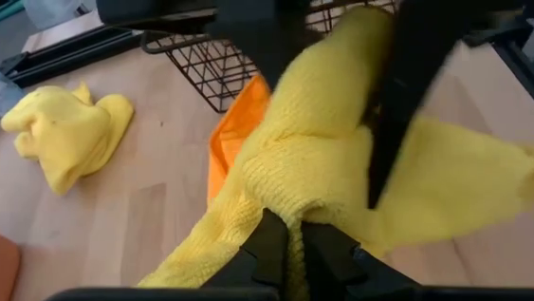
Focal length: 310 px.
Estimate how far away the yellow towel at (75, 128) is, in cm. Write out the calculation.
True size ≈ 12.5 cm
Edge pixels: (38, 88), (106, 162)
Size in pixels = sqrt((106 - 38)^2 + (162 - 88)^2) = 100 px
Depth = focal length * true size / size in pixels = 310 * 12.5 / 100 = 38.8 cm
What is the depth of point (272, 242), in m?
0.078
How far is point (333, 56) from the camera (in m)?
0.100
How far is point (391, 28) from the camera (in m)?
0.101
